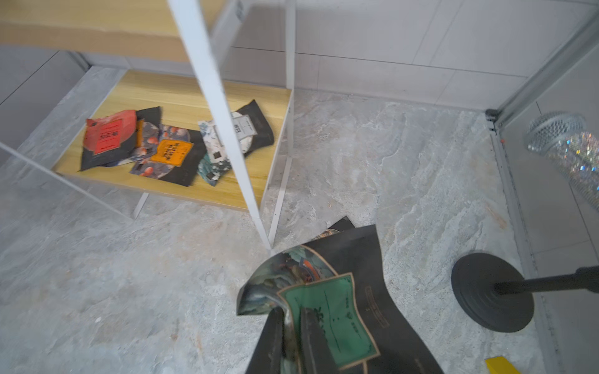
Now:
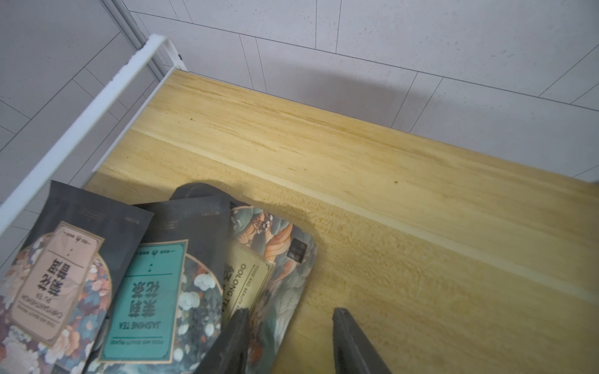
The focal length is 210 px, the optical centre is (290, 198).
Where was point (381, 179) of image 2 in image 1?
out of view
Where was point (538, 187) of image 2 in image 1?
out of view
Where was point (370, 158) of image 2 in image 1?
out of view
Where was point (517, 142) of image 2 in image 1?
[368, 38]
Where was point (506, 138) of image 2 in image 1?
[359, 35]
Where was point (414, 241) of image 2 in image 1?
out of view
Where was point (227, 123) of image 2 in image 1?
out of view
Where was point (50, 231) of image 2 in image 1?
out of view
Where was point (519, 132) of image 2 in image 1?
[365, 27]
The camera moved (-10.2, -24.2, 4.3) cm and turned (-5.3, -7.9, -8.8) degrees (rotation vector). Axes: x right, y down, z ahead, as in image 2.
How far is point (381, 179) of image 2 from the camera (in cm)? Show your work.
Same point in image 1: out of view, so can't triangulate
Estimated depth ≈ 12.0 cm
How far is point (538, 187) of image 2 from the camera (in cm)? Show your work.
Same point in image 1: out of view, so can't triangulate
Estimated depth ≈ 11.0 cm
